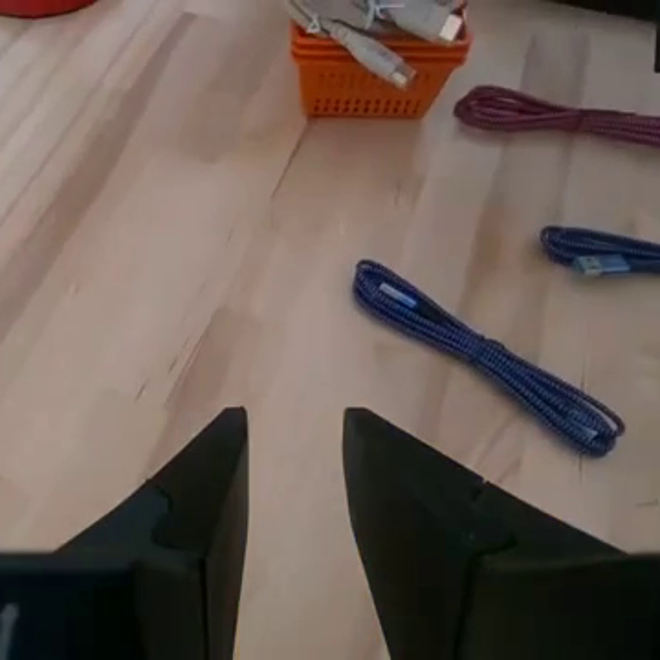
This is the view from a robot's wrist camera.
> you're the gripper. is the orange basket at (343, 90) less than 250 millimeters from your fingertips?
no
